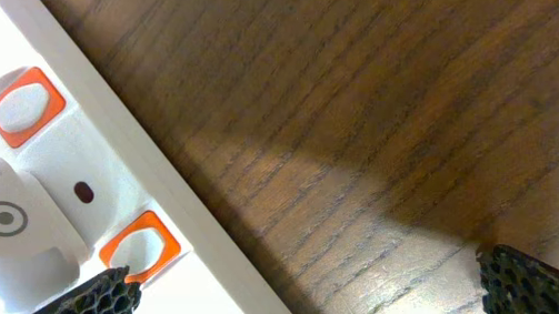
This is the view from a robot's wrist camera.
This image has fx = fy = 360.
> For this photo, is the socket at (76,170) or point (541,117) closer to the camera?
Point (541,117)
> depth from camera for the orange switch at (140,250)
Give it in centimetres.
10.5cm
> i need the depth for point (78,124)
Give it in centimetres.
10.6cm
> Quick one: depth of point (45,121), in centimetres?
10.6cm
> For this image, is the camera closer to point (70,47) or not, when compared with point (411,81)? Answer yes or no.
No
